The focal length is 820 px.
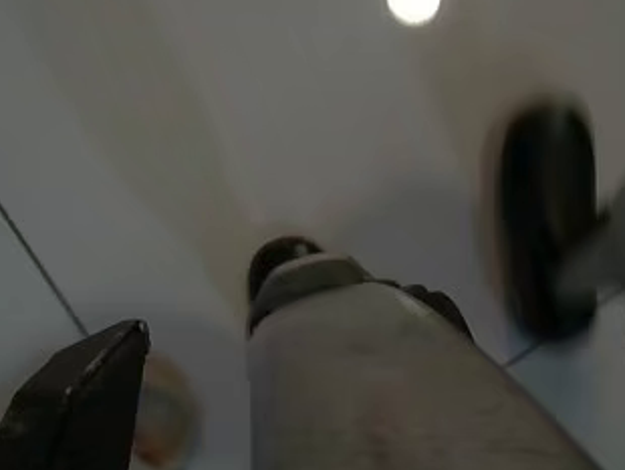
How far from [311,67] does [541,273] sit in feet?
0.759

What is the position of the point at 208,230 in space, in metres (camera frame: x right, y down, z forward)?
(-0.076, -0.003, 0.610)

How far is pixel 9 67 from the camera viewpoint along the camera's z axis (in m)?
0.585

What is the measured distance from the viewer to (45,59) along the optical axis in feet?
1.928

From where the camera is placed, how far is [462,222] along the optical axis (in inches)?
25.26

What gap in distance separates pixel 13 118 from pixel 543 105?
39.3cm

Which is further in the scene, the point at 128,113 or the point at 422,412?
the point at 128,113

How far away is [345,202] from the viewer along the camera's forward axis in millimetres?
625

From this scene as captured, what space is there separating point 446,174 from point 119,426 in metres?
0.551

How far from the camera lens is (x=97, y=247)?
0.601m

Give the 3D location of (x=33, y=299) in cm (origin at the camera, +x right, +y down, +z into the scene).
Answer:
(-20.2, 4.7, 60.0)

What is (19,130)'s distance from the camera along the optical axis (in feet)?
1.939

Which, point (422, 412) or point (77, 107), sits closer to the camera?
point (422, 412)

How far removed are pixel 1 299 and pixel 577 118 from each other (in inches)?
17.72

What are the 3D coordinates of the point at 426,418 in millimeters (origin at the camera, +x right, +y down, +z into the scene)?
(21, 34, 152)

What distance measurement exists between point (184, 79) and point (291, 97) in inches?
3.09

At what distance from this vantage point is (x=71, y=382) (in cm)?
8.9

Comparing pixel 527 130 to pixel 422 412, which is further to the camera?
pixel 527 130

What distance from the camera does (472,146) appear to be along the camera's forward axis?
63.5 cm

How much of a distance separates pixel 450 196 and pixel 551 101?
10.9cm

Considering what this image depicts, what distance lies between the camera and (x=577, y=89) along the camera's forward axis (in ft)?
2.108
